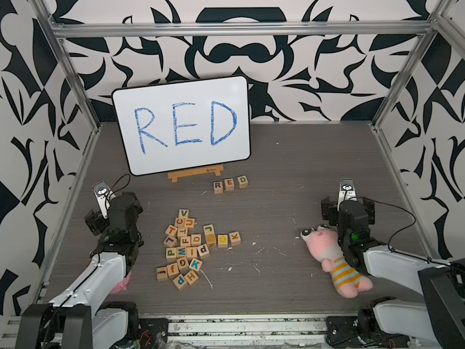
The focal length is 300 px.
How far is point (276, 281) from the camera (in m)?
0.844
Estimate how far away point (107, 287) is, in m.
0.550
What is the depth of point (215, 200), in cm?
101.0
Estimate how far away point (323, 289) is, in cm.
82.3
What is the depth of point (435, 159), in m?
0.946
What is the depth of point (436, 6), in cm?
90.5
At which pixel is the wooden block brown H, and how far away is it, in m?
(190, 277), 0.819 m
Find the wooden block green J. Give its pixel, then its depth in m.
(208, 229), 0.906 m
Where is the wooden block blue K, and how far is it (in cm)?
(195, 264), 84.1 cm
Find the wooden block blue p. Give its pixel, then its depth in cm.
(179, 280), 81.7 cm
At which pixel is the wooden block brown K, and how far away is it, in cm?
(235, 238), 89.2 cm
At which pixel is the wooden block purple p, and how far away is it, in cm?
(203, 251), 86.6 cm
